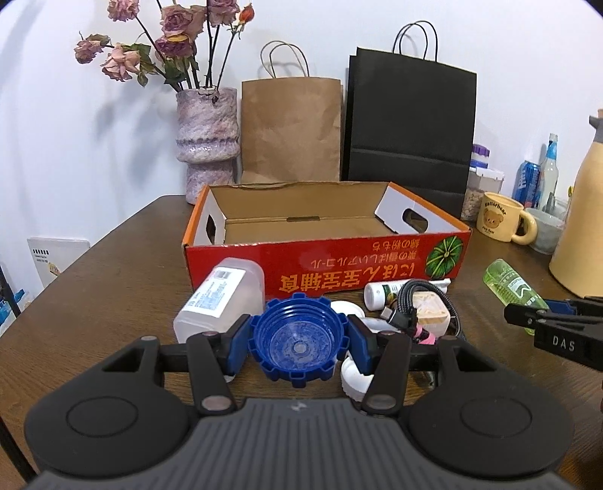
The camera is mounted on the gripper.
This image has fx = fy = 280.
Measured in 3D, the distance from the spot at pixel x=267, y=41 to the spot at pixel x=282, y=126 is 21.7 centimetres.
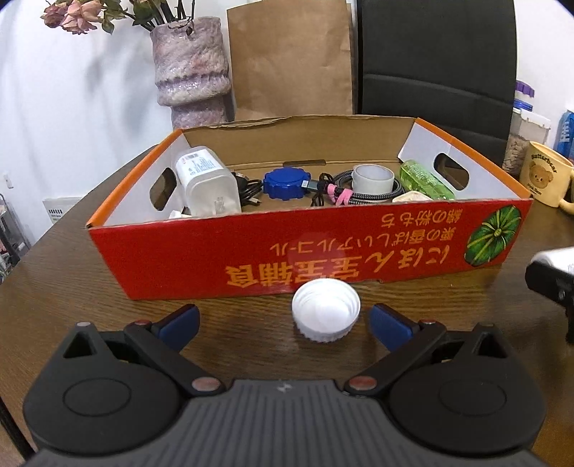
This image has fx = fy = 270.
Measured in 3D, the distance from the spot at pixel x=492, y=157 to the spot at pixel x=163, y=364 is 48.3 centimetres.
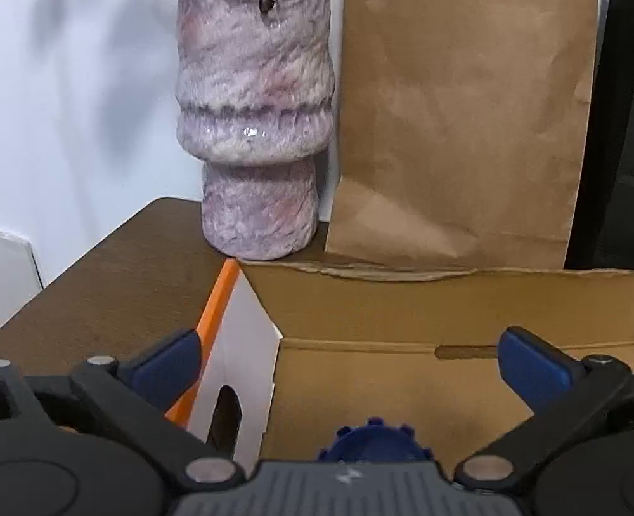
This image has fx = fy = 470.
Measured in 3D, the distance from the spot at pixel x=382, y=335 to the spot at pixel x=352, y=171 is 15.9 centimetres.
